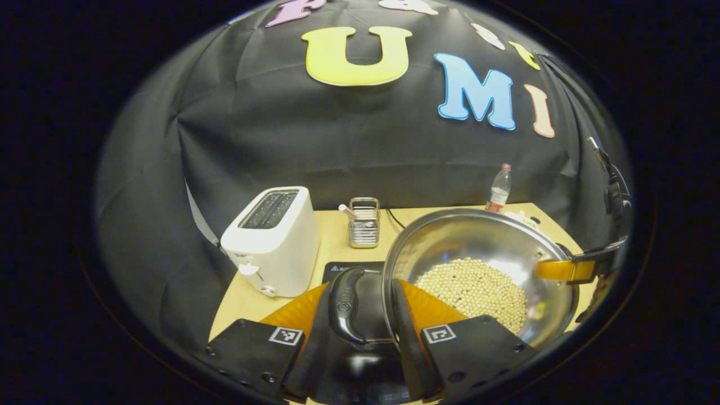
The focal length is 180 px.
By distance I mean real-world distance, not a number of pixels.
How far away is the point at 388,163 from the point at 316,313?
1.782ft

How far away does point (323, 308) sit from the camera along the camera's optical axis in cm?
9.9

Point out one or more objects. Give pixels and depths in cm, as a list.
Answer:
- black induction cooktop [337,268]: 35.1 cm

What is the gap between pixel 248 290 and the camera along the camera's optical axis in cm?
32.7

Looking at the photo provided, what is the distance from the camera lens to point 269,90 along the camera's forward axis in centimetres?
37.8

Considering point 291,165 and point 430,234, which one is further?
point 291,165

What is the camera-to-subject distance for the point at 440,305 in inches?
3.56

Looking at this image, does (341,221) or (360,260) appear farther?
(341,221)

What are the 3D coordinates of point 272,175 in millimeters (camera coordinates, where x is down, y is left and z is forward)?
(-118, 292, 544)

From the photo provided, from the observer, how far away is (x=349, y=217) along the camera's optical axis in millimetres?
438

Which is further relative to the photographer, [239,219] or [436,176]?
[436,176]

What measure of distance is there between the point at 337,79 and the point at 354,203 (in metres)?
0.429

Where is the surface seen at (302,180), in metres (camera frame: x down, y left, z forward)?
(-0.099, 0.192, 0.574)

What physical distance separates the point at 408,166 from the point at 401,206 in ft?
0.577

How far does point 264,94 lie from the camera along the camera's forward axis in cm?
38.3

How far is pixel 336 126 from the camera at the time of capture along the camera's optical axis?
0.486 m

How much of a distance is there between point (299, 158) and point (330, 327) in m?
0.536

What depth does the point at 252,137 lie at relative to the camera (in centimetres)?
45.5
